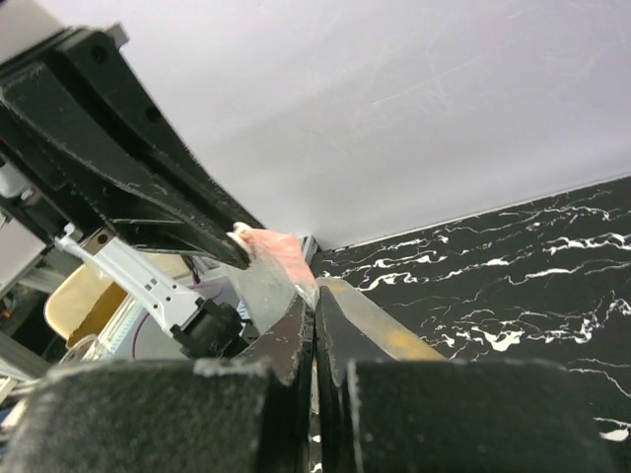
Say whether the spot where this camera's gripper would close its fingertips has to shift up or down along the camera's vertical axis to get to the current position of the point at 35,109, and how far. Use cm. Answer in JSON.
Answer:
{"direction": "up", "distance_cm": 7.1}

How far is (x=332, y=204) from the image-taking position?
0.745m

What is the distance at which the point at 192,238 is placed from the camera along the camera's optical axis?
0.611 ft

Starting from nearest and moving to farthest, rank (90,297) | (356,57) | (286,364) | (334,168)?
(286,364) → (356,57) → (334,168) → (90,297)

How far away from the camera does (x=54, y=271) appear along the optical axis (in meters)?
2.193

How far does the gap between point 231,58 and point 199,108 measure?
114mm

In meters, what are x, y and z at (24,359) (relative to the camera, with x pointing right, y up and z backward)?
(-1.486, -0.597, -1.921)

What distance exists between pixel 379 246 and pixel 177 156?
53.1 cm

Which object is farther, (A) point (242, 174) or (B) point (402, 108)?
(A) point (242, 174)

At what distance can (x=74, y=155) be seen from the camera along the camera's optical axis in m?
0.159

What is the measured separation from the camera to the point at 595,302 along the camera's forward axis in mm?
426

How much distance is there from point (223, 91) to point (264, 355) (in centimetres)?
63.7

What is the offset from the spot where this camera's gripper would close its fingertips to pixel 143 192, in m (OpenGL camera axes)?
(-0.076, 0.041, -0.020)

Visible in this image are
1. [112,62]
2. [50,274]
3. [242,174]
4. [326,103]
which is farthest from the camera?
[50,274]

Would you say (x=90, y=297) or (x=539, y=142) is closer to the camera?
(x=539, y=142)

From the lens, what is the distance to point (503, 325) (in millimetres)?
458

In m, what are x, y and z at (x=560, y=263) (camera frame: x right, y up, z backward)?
(0.303, -0.029, -0.480)

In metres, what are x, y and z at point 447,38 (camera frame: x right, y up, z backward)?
(0.173, 0.274, -0.519)

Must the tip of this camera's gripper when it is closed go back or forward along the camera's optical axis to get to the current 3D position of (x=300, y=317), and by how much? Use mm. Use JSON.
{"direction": "back", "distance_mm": 44}

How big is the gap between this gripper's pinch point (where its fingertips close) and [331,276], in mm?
539

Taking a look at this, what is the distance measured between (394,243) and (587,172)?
0.306m

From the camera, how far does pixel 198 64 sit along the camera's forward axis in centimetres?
61.6

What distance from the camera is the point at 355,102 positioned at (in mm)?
604

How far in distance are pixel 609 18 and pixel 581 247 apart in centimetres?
28.3

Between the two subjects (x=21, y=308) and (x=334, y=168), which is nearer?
(x=334, y=168)

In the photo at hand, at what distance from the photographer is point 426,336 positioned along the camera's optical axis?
1.639 ft

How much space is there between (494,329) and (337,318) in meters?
0.420
